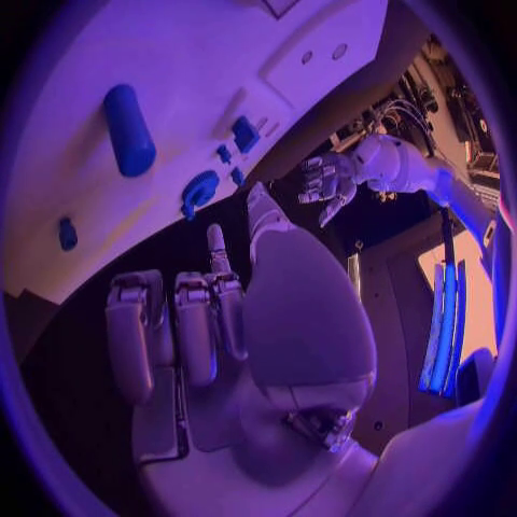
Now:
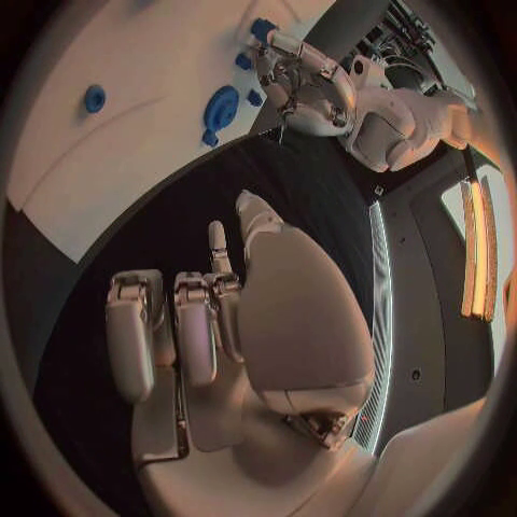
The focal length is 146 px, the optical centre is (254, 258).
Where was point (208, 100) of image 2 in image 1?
[187, 183]
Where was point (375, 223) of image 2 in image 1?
[352, 274]
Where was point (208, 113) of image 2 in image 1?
[186, 194]
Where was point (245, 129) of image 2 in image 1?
[228, 192]
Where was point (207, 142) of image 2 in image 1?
[184, 213]
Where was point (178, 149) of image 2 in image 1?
[156, 220]
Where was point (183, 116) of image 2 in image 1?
[160, 199]
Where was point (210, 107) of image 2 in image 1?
[188, 190]
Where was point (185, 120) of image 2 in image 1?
[163, 201]
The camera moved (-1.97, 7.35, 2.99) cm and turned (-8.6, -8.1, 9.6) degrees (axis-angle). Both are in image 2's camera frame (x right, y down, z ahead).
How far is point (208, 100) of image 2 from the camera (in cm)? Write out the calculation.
Match in image 1: (187, 183)
Lens distortion: too large to triangulate
Estimated depth ≈ 14.3 cm
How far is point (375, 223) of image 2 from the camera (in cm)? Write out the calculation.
Match in image 1: (352, 274)
Lens distortion: too large to triangulate
Estimated depth ≈ 177.1 cm
